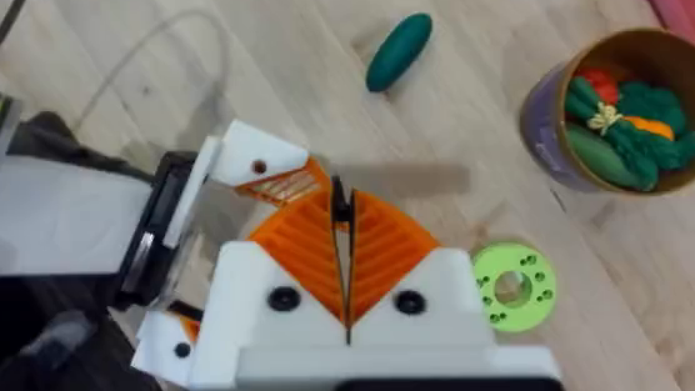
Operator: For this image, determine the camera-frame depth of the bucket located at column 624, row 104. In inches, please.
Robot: 16.1 in.
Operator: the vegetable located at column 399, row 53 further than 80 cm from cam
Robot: No
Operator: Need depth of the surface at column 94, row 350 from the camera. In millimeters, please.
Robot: It's about 1408 mm away.
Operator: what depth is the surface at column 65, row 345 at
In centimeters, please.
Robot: 133.6 cm from the camera.
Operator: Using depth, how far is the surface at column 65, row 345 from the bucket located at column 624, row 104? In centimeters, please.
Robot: approx 151.1 cm
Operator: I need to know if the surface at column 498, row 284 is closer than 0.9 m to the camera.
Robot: Yes
